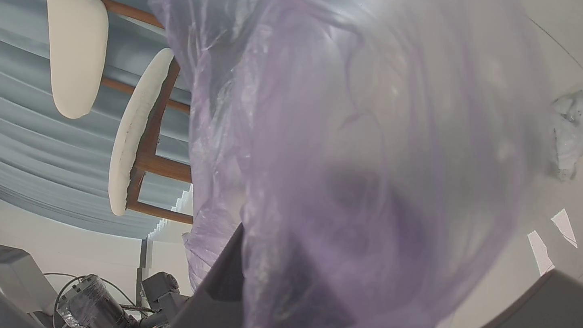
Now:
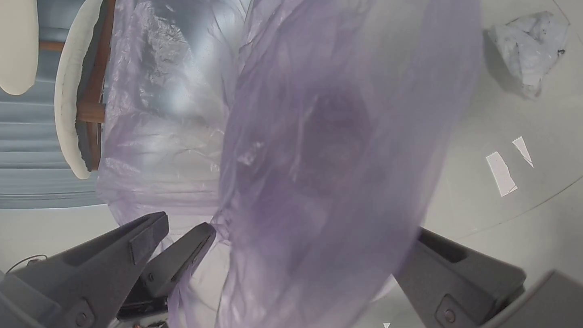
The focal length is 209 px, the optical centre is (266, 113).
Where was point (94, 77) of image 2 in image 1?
[153, 128]
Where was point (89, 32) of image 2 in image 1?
[158, 88]
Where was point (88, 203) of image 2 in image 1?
[106, 231]
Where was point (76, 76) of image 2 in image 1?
[140, 127]
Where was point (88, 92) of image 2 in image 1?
[146, 143]
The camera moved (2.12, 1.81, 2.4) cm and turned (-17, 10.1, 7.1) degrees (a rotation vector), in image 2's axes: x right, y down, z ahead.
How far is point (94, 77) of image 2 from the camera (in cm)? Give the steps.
Same point in image 1: (153, 128)
Lens distortion: too large to triangulate
Estimated depth: about 30.7 cm
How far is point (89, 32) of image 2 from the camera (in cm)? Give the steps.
Same point in image 1: (158, 88)
Lens distortion: too large to triangulate
Estimated depth: about 25.0 cm
